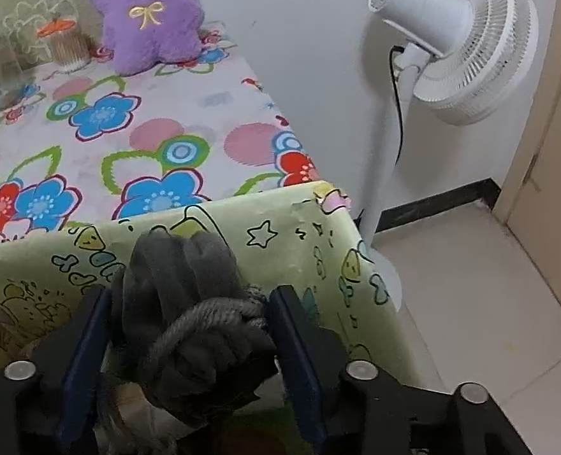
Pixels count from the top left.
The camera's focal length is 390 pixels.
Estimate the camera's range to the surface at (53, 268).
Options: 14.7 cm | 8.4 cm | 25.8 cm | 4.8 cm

14.7 cm

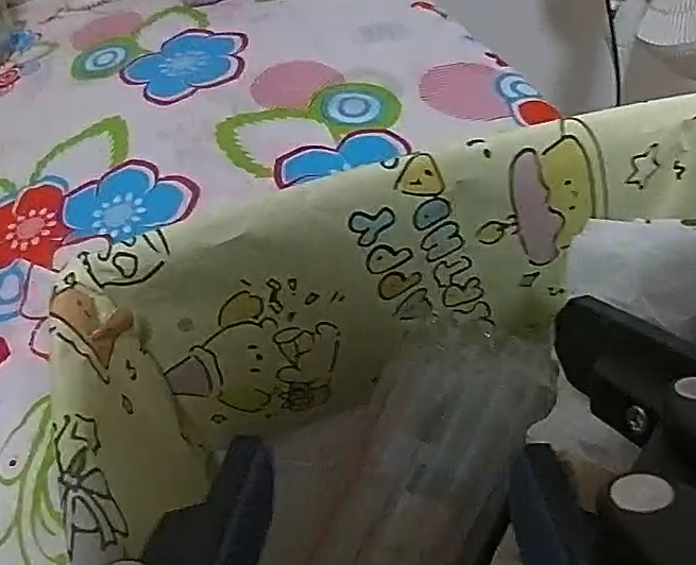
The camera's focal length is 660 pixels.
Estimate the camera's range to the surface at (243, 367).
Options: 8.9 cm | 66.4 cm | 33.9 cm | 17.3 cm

17.3 cm

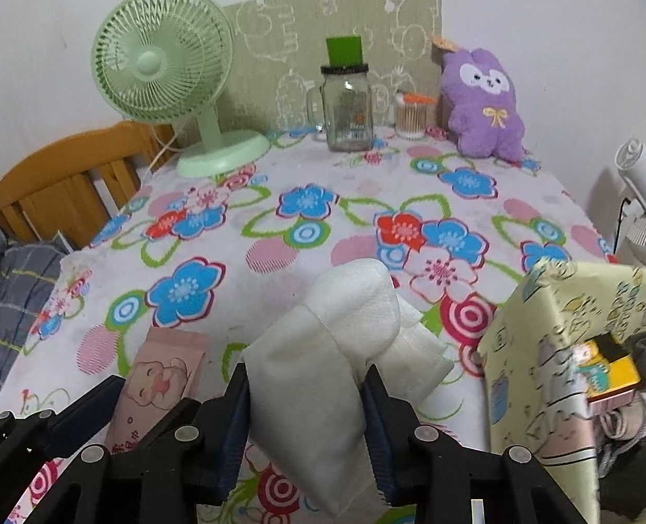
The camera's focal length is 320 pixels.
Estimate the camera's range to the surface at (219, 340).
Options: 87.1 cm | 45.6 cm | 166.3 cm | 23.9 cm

23.9 cm

